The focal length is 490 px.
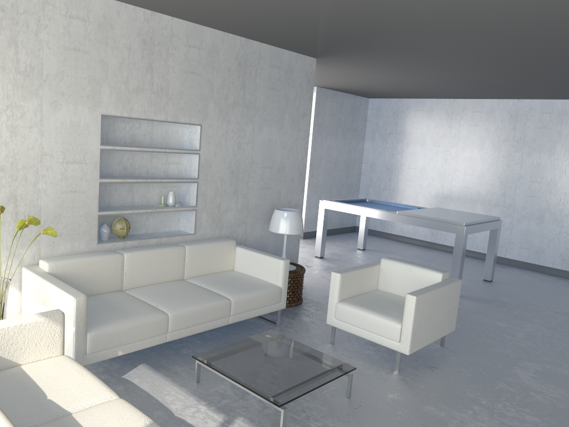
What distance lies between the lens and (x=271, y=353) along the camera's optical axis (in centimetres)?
327

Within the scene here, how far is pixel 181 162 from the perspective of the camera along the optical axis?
14.8ft

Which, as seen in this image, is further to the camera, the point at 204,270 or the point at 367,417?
the point at 204,270

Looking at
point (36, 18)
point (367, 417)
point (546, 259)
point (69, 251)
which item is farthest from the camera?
point (546, 259)

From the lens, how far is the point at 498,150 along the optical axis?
24.8 ft

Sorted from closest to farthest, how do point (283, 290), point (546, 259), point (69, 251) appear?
point (69, 251) < point (283, 290) < point (546, 259)

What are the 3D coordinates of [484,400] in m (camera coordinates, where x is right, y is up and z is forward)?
(1.34, -1.24, 3.29)

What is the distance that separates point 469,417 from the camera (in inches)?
120

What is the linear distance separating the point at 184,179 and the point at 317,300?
1.87 metres

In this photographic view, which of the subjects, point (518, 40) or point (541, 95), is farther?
point (541, 95)

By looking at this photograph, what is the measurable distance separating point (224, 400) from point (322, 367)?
25.2 inches

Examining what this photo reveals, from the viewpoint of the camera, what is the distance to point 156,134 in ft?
14.0

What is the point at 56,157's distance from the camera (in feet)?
11.4

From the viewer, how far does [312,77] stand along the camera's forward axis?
17.5ft

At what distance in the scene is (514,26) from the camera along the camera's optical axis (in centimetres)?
338

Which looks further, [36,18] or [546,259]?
[546,259]

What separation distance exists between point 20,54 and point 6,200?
0.95 meters

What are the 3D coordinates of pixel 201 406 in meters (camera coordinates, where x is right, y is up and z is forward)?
(-0.49, -1.14, 2.92)

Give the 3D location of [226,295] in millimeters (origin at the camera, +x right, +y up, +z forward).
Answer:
(-453, -640, 3845)

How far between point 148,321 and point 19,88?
5.70ft

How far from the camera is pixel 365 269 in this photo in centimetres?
416

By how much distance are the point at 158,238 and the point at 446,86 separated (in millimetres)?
4479

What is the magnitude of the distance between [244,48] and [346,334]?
2.74m
